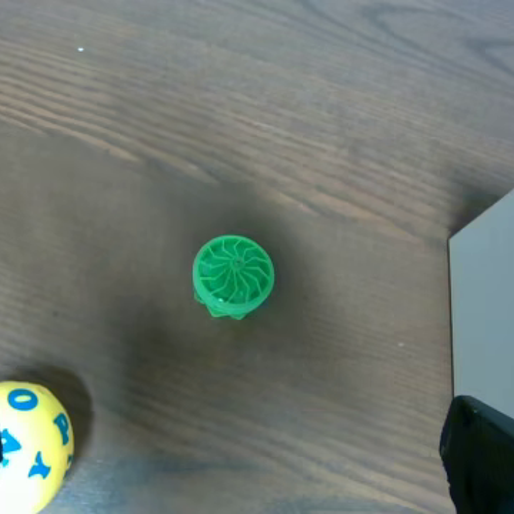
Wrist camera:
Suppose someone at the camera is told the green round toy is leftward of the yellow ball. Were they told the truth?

No.

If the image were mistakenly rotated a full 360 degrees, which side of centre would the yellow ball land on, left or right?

Left.

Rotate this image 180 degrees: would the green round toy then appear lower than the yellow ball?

Yes.

